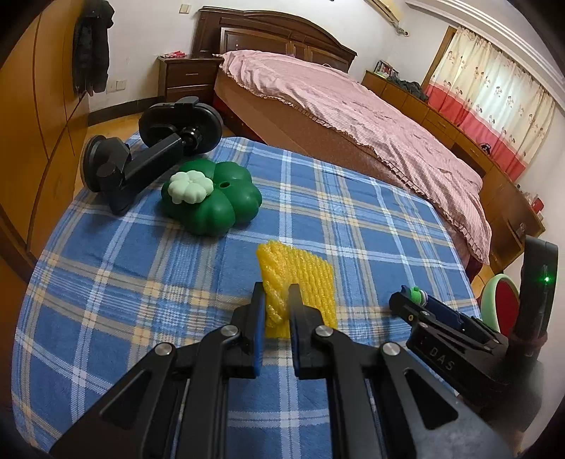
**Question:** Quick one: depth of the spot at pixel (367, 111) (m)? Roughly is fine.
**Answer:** 1.12 m

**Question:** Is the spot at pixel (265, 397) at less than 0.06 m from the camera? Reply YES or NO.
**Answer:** NO

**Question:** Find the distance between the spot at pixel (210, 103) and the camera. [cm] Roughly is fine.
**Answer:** 143 cm

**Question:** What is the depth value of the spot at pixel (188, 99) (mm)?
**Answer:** 204 mm

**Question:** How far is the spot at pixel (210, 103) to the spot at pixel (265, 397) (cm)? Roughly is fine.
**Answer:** 182 cm

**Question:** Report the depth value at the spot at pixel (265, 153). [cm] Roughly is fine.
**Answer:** 30 cm

